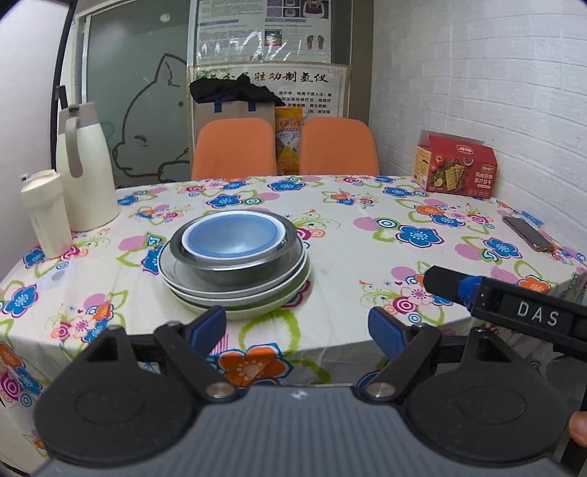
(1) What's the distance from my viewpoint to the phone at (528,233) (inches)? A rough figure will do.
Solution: Roughly 17 inches.
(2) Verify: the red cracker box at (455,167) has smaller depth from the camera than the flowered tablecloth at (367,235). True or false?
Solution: False
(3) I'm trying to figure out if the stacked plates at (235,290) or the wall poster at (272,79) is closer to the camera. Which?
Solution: the stacked plates
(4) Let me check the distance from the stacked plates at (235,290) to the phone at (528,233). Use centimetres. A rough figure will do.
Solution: Straight line: 59 centimetres.
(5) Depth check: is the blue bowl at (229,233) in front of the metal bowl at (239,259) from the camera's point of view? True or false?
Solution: False
